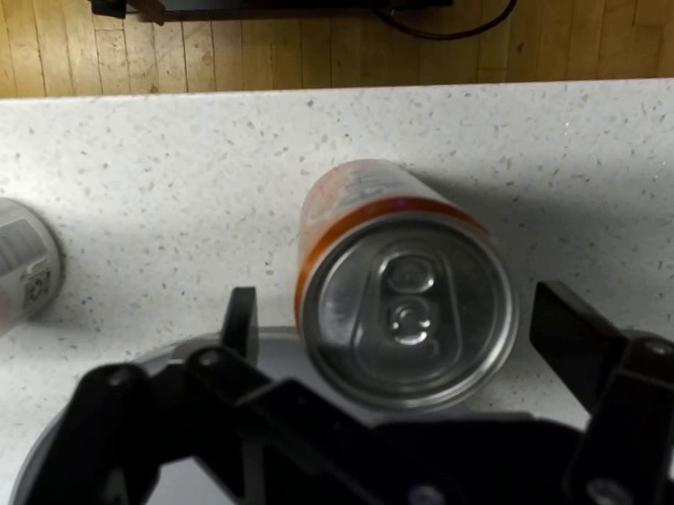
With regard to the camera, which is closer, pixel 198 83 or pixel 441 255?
pixel 441 255

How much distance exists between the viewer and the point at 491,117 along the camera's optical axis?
0.221m

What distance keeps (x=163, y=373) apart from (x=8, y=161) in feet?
0.517

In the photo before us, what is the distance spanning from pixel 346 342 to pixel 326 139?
115 mm

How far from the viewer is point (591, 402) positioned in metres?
0.136

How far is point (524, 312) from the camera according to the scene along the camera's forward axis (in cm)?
24.8

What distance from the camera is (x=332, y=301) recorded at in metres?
0.126

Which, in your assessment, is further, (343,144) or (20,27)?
(20,27)

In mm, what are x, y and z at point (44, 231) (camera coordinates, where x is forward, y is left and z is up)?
(215, 127, 9)

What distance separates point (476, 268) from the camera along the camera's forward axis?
0.432ft

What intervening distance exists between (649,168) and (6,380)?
31.2cm

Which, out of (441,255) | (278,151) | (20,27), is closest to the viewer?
(441,255)

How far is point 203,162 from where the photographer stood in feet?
0.721

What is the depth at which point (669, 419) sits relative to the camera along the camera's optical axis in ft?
0.304

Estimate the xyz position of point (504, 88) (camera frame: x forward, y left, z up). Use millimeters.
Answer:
(218, -68, 68)

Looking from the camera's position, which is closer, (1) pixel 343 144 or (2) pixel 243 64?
(1) pixel 343 144

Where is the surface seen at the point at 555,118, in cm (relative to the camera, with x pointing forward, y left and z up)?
(22.3, -9.1, 5.6)

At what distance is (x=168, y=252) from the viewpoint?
23.0 cm

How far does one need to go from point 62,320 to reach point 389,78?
91.5 cm

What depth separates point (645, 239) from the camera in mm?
240

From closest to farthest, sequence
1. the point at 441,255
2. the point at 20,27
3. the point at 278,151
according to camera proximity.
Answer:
the point at 441,255, the point at 278,151, the point at 20,27

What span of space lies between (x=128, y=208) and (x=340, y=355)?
0.139 m

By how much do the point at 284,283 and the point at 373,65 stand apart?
2.897ft
